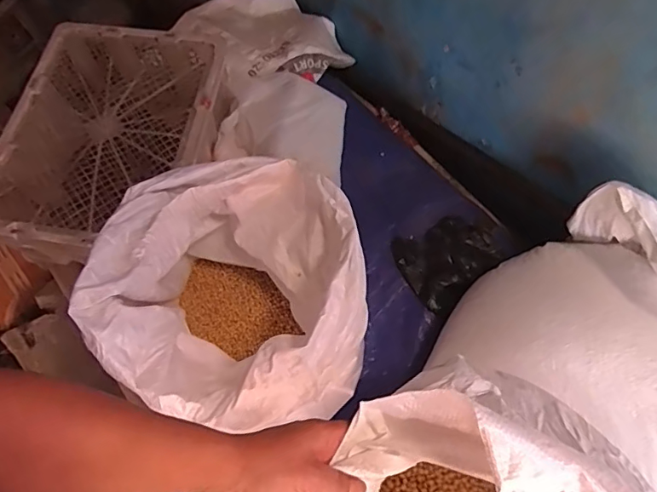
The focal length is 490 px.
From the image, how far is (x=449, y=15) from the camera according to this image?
0.911 metres

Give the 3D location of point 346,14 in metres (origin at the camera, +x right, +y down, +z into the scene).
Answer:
(0.042, -0.550, 1.161)

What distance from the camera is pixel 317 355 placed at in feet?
1.833

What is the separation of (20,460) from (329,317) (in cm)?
32.5

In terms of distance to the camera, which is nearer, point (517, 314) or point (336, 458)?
point (336, 458)

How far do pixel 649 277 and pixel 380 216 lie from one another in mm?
470

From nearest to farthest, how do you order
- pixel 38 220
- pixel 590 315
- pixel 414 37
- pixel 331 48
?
pixel 590 315 < pixel 38 220 < pixel 414 37 < pixel 331 48

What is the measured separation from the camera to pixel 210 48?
95.2cm

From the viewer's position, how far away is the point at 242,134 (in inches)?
39.72

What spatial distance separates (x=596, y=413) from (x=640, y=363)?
8.9 cm

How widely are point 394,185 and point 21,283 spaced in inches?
48.14

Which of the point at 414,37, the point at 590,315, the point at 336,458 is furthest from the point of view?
the point at 414,37

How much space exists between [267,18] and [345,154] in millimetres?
470

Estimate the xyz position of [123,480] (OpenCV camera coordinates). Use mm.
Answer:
(-157, 179, 370)

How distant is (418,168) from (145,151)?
0.545 meters

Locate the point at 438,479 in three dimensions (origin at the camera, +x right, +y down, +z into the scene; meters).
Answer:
(0.118, 0.253, 0.532)

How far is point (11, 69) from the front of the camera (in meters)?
1.440

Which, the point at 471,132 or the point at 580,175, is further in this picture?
the point at 471,132

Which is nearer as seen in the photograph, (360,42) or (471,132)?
(471,132)

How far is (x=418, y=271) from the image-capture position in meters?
0.951

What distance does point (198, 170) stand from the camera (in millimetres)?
708

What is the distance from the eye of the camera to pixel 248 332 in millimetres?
849

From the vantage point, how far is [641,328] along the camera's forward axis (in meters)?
0.698
